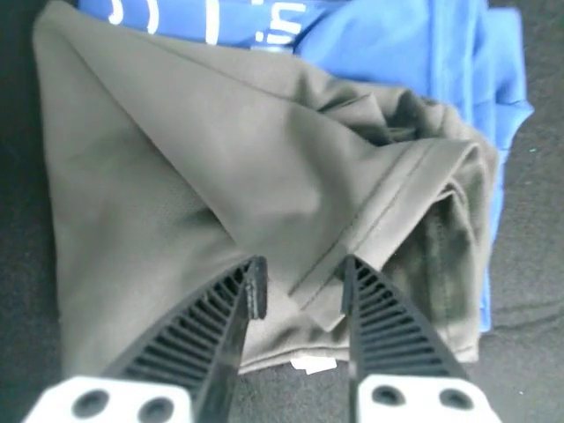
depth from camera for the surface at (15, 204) 18.3 centimetres
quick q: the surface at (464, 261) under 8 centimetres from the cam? nope
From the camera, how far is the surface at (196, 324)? 9.5 centimetres
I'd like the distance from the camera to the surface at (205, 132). 15.1 centimetres
